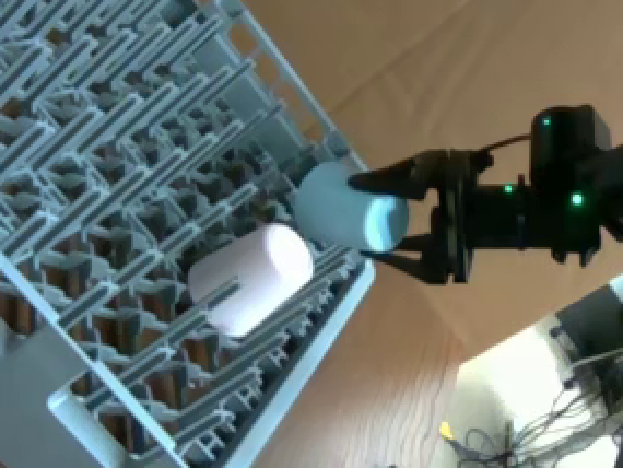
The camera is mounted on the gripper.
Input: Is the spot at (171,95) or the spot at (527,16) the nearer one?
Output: spot at (171,95)
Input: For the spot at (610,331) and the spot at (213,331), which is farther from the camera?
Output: spot at (610,331)
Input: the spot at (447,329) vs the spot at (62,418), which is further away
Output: spot at (447,329)
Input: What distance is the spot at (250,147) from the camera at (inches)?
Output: 33.0
